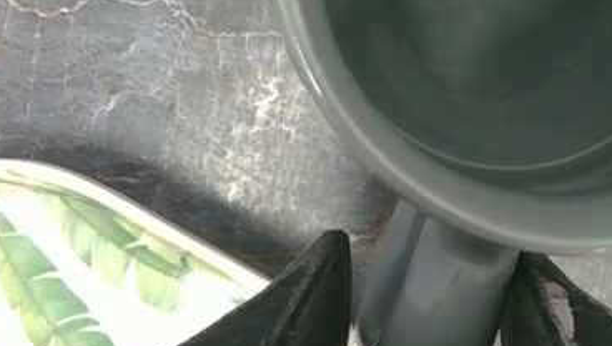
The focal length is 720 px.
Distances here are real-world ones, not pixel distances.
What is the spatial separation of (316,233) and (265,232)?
0.01 meters

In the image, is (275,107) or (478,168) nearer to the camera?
(478,168)

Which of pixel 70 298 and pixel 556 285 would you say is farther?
pixel 70 298

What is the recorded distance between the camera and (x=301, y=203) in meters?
0.19

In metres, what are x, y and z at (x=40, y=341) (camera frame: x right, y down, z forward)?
(-0.066, 0.043, 0.198)

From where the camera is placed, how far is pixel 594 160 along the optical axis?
0.12 meters

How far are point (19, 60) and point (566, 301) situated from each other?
14.8 cm

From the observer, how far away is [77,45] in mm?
189

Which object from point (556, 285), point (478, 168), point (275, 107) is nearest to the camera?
point (556, 285)

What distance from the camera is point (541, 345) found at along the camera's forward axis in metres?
0.09

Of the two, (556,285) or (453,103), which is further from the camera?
(453,103)

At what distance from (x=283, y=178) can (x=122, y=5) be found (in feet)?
0.19

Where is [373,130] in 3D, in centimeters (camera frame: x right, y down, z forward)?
(0.8, -0.5, 7.9)

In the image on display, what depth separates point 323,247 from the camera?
136 mm

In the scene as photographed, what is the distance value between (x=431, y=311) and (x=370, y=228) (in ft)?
0.23

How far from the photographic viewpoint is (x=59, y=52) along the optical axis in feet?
0.62

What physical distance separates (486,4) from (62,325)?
13.4 centimetres

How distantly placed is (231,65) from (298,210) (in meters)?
0.04

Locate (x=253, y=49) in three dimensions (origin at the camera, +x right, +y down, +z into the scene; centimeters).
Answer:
(-1.2, -3.1, 18.3)

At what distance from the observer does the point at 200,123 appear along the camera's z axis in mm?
188

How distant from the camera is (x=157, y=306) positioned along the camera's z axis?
19.3 cm

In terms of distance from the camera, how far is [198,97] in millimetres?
187

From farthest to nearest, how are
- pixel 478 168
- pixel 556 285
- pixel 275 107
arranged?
pixel 275 107
pixel 478 168
pixel 556 285
